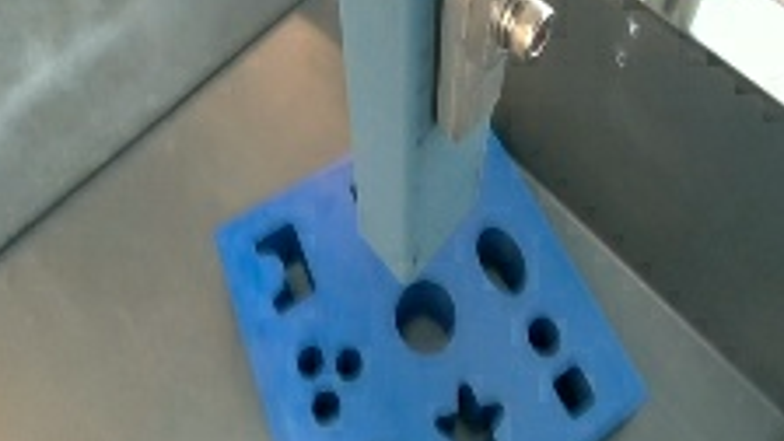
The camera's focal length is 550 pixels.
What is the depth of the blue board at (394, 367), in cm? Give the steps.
Physical size ≈ 22.3 cm
Edge pixels: (275, 437), (568, 266)
Size in pixels = √((568 − 275)² + (437 − 266)²) = 339 px
Depth = focal length × physical size / size in pixels = 550 × 22.3 / 339 = 36.2 cm
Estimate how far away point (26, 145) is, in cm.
46.7
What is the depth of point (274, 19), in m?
0.579
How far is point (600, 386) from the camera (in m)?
0.360
